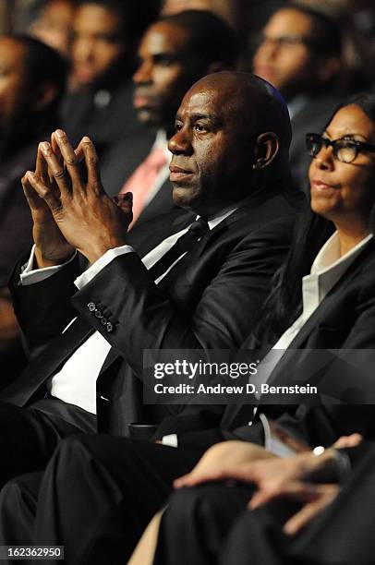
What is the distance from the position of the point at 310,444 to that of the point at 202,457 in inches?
8.0

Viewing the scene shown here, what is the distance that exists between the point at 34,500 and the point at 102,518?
48 centimetres

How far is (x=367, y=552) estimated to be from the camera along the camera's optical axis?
126 inches

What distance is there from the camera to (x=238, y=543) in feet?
10.8

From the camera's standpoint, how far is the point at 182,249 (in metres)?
6.02

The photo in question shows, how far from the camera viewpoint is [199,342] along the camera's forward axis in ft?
17.6

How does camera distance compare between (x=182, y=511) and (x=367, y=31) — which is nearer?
(x=182, y=511)

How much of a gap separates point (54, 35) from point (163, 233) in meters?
6.34

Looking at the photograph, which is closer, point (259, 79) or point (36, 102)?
point (259, 79)

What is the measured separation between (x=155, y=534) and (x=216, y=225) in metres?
2.05

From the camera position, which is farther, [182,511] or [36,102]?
[36,102]

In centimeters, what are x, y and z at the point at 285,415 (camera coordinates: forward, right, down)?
(462, 18, 24)

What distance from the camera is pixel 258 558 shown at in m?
3.25

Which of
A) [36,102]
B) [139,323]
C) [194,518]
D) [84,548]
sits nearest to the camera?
[194,518]

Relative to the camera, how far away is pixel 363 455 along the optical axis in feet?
11.3

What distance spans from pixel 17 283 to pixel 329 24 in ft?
13.4

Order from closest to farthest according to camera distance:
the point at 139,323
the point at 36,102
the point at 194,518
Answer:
1. the point at 194,518
2. the point at 139,323
3. the point at 36,102

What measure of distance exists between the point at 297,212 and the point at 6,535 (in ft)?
4.09

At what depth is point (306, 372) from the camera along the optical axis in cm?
479

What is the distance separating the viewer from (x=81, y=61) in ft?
37.7

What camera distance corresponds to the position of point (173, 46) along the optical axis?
28.8 ft

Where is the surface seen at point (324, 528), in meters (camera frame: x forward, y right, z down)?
(3.23, 0.17, 0.31)

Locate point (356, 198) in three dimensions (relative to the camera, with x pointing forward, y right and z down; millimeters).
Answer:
(5062, 336, -167)
